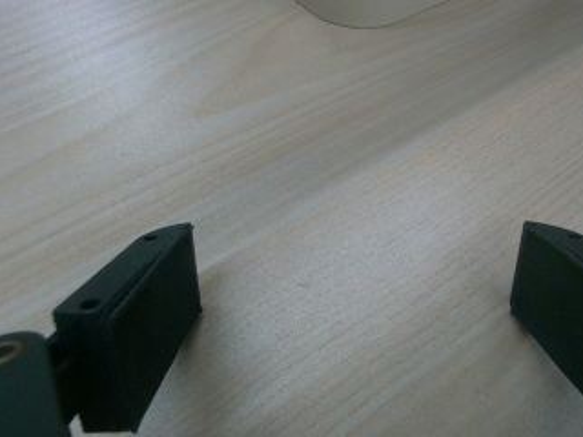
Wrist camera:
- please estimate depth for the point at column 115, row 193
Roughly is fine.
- 13 cm.
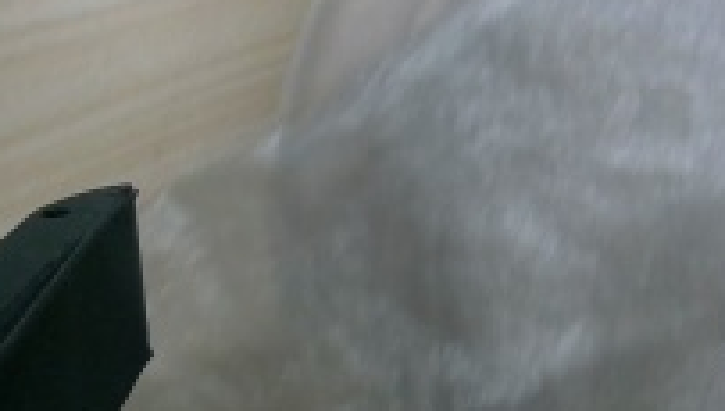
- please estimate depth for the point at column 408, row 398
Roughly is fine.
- 13 cm.
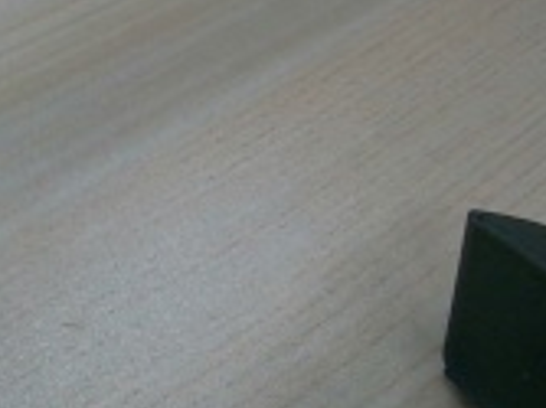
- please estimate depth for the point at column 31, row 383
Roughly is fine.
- 10 cm.
